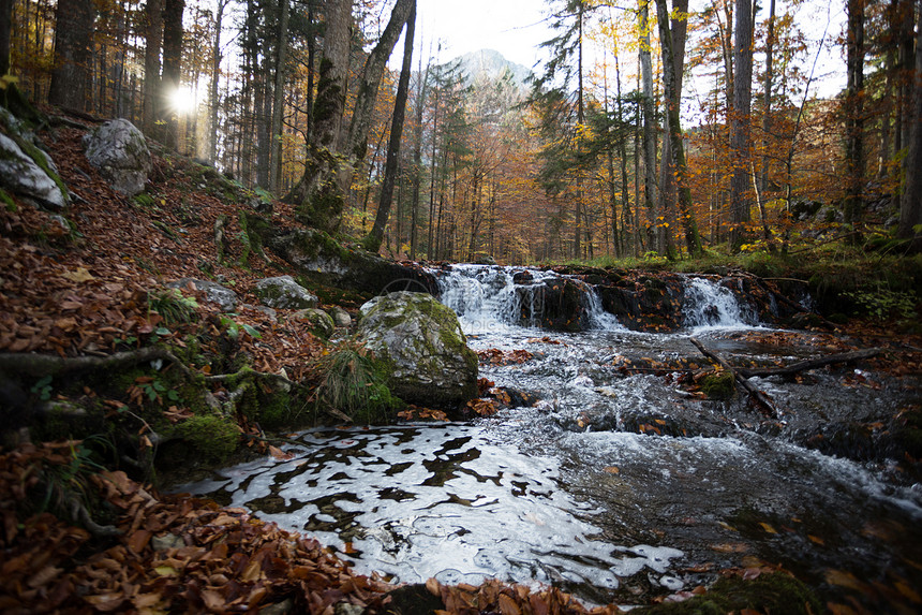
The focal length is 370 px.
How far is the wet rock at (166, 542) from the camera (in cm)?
187.8
